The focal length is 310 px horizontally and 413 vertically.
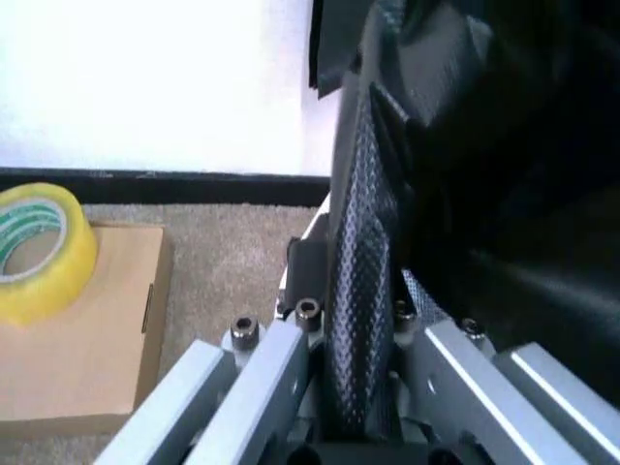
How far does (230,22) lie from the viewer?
1.157 ft

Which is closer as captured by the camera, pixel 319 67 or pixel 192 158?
pixel 319 67

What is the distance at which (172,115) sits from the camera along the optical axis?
1.371 ft

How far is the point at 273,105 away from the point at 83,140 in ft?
0.870

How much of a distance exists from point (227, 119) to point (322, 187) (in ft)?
0.576

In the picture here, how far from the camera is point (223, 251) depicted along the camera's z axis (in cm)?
48.7

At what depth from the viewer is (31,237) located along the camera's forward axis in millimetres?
379

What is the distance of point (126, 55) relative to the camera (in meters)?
0.362

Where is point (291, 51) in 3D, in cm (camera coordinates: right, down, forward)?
(-2.1, -16.9, 38.3)

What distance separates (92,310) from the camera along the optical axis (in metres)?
0.357

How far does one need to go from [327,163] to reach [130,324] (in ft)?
1.053

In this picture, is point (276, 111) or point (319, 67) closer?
point (319, 67)

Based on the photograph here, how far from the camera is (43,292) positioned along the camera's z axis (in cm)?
33.1

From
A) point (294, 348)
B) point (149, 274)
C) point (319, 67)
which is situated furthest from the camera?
point (149, 274)

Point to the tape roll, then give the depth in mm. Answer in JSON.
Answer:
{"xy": [34, 247], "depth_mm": 375}

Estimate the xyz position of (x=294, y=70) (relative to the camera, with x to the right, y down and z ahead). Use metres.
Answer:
(-0.017, -0.158, 0.399)

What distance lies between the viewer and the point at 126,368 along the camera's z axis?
0.338 m

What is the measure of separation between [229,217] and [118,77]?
20.9cm
